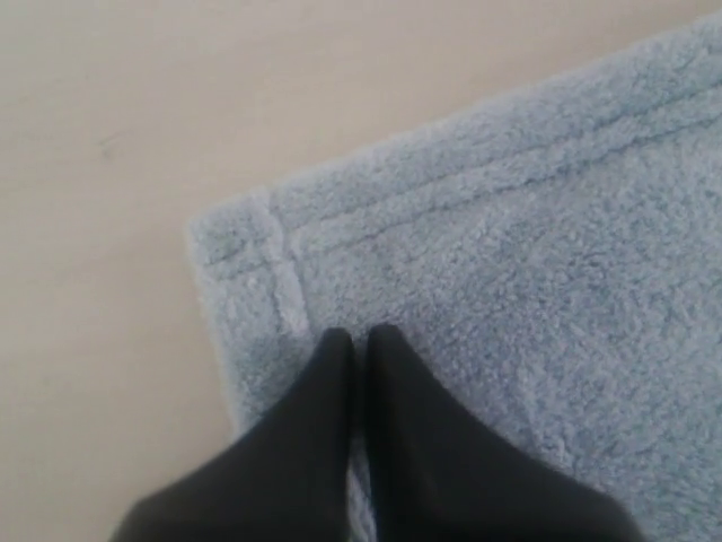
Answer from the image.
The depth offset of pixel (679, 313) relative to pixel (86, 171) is -3.3 centimeters.
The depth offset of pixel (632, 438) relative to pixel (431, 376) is 2.3 centimeters.
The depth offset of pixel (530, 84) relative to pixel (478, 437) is 6.1 centimeters.
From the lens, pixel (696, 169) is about 12.3 centimeters away.
